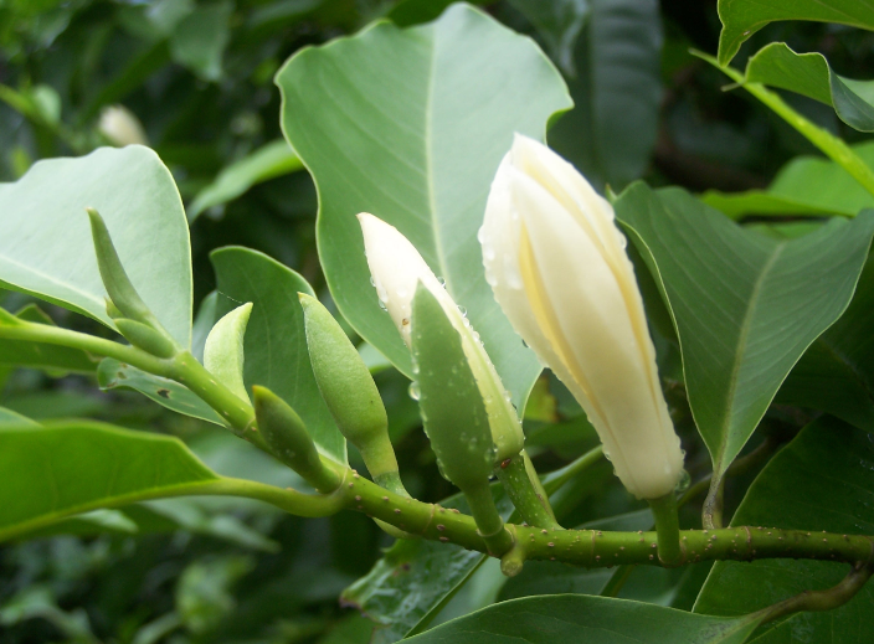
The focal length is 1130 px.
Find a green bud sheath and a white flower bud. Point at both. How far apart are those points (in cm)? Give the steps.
Green bud sheath: pixel (456, 415), depth ≈ 12.6 cm
White flower bud: pixel (579, 308), depth ≈ 13.3 cm
Offset in the image plane ≈ 1.9 cm
Depth offset = 13.3 - 12.6 = 0.7 cm
Total distance = sqrt(offset in the image plane^2 + depth offset^2) = sqrt(1.9^2 + 0.7^2) = 2.0 cm
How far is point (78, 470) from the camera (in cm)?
12.6
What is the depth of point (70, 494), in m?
0.127
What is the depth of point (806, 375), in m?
0.173
